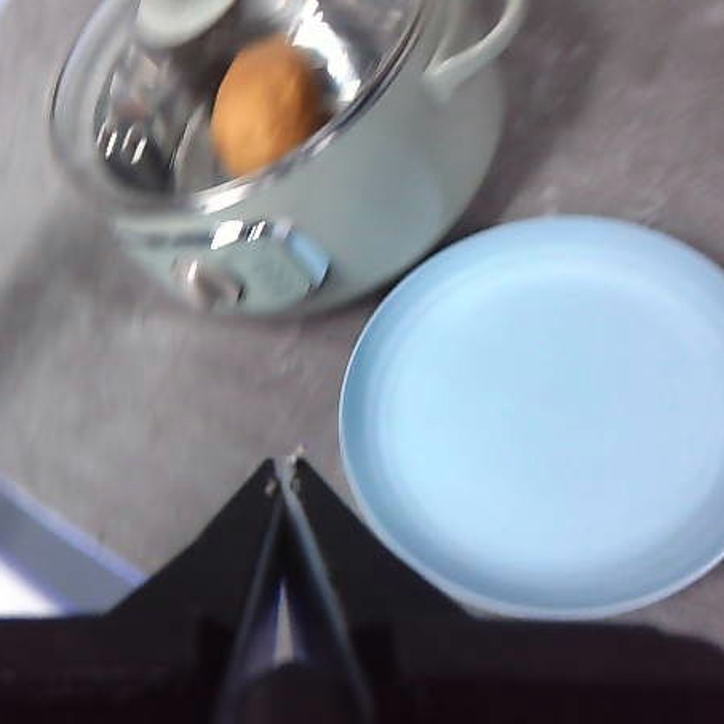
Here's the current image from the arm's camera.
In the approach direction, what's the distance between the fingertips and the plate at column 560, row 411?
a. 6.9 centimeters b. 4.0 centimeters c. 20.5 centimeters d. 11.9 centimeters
c. 20.5 centimeters
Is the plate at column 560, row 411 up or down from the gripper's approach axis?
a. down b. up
a. down
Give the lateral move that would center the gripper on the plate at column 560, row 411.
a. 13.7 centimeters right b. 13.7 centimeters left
a. 13.7 centimeters right
